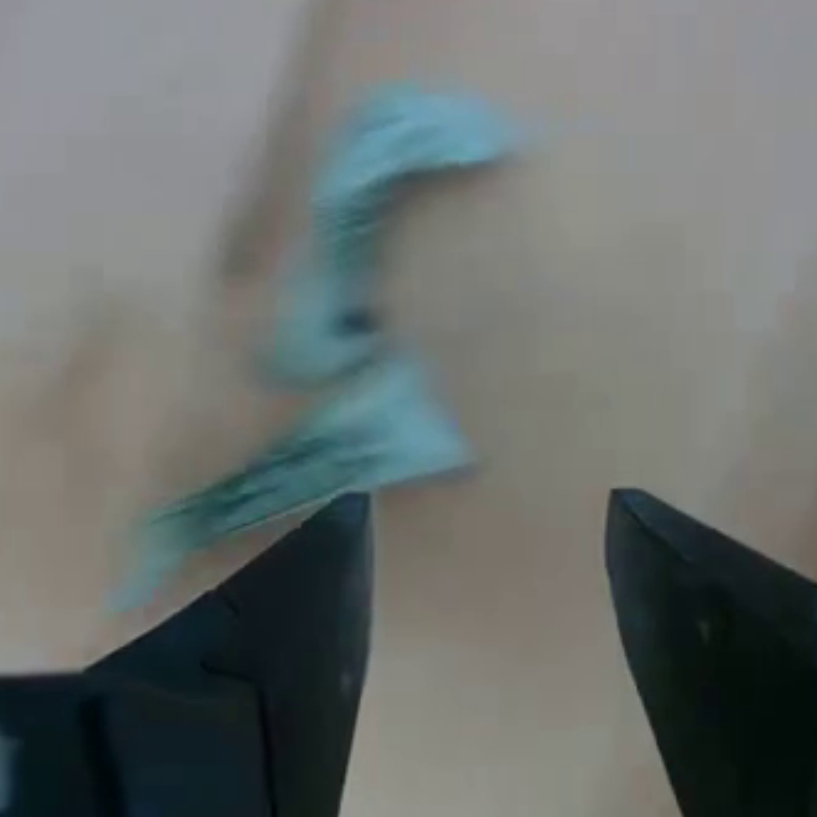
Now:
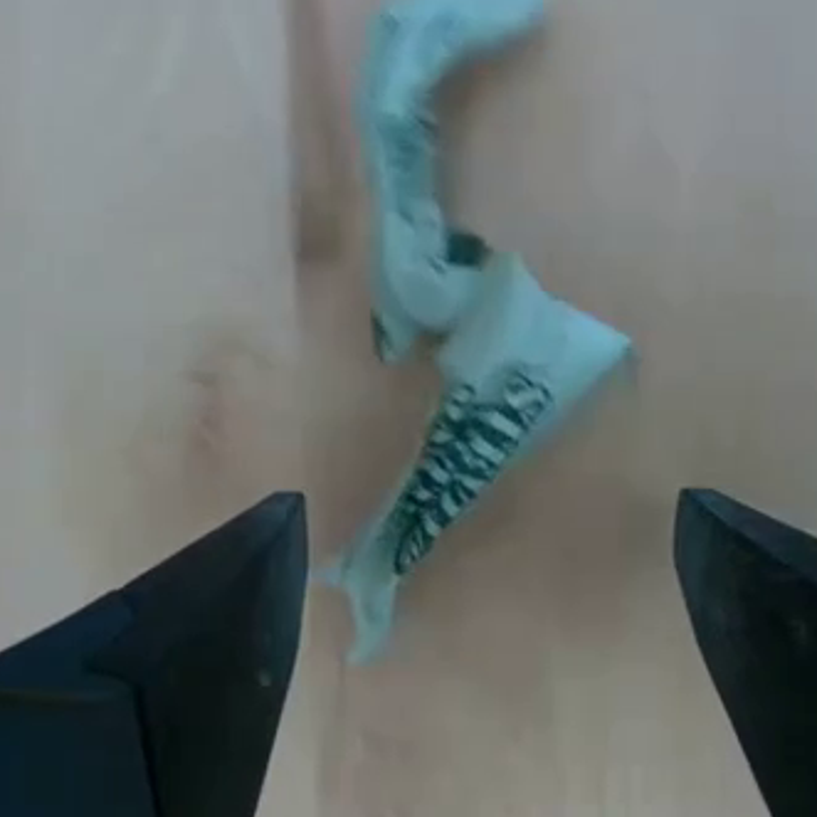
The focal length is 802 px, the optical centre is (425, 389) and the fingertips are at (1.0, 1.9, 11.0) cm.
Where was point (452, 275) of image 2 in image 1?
[340, 343]
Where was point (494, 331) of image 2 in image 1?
[355, 403]
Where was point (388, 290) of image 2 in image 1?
[281, 334]
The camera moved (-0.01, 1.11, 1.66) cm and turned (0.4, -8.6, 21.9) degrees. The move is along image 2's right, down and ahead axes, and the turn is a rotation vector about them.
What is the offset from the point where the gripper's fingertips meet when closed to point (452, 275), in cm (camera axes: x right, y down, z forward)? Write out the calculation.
In image 1: (340, 343)
Lens distortion: small
Without the rotation = (340, 343) rotated by (-0.4, 8.6, -21.9) degrees = (448, 361)
Parallax in y = 361 − 275 = 86 px
Pixels from centre = 361 − 389 = -28 px
Depth = (focal length × move down − pixels from centre × move ahead) ÷ parallax = (802 × 1.11 − (-28) × 1.66) ÷ 86 = (890.22 − (-46.48)) ÷ 86 = 936.7 ÷ 86 = 10.9 cm
Right of the camera = (x − centre x) × depth ÷ focal length = (452 − 425) × 10.9 ÷ 802 = 0.4 cm
Down from the camera = (y − centre y) × depth ÷ focal length = (275 − 389) × 10.9 ÷ 802 = -1.5 cm
From the fingertips = (right, down, depth) − fingertips = (0.4, -1.5, 10.9) − (1.0, 1.9, 11.0) = (-0.6, -3.4, -0.1) cm
Is that point where the fingertips would close? no
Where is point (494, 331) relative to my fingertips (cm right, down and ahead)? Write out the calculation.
In image 1: (355, 403)
Lens distortion: small
Without the rotation = (355, 403) rotated by (-0.4, 8.6, -21.9) degrees = (484, 411)
Parallax in y = 411 − 331 = 80 px
Pixels from centre = 411 − 389 = 22 px
Depth = (focal length × move down − pixels from centre × move ahead) ÷ parallax = (802 × 1.11 − 22 × 1.66) ÷ 80 = (890.22 − 36.52) ÷ 80 = 853.7 ÷ 80 = 10.7 cm
Right of the camera = (x − centre x) × depth ÷ focal length = (494 − 425) × 10.7 ÷ 802 = 0.9 cm
Down from the camera = (y − centre y) × depth ÷ focal length = (331 − 389) × 10.7 ÷ 802 = -0.8 cm
From the fingertips = (right, down, depth) − fingertips = (0.9, -0.8, 10.7) − (1.0, 1.9, 11.0) = (-0.1, -2.7, -0.3) cm
Is that point where the fingertips would close? no
